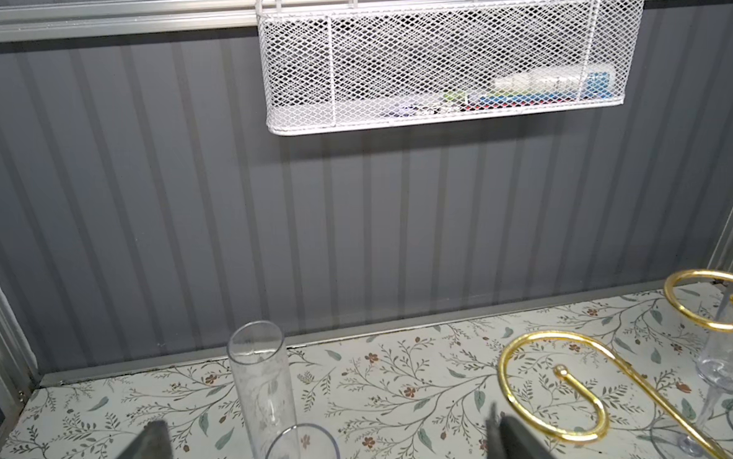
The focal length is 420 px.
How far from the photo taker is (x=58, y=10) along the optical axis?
1.323ft

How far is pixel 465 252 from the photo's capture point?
697mm

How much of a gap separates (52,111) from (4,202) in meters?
0.141

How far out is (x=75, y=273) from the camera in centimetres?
56.6

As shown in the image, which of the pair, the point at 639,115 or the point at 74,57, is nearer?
the point at 74,57

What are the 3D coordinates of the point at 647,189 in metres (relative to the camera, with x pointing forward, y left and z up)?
(0.712, -0.449, 0.063)

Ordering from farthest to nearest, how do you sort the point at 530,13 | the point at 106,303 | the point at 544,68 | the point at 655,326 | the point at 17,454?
the point at 655,326 > the point at 106,303 > the point at 17,454 > the point at 544,68 > the point at 530,13

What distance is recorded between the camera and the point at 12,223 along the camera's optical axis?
0.514 meters

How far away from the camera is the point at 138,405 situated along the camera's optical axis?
567 millimetres

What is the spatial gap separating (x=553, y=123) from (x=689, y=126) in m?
0.228

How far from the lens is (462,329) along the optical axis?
68.7 centimetres

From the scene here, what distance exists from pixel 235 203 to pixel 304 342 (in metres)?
0.236

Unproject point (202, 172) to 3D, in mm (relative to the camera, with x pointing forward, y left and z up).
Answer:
(538, 220, 72)

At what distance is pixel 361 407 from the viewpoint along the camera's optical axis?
57.1cm

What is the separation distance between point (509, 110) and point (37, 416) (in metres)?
0.708

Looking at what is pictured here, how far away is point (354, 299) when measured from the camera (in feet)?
2.288

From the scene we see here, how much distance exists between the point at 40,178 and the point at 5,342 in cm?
25.0

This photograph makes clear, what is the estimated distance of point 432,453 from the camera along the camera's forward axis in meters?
0.523

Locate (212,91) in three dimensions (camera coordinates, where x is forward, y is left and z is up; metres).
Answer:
(0.492, 0.191, 0.160)

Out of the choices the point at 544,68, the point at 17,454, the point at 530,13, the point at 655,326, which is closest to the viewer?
the point at 530,13

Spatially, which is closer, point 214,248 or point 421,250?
point 214,248

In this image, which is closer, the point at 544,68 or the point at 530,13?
the point at 530,13

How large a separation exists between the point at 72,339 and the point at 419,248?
55.6cm
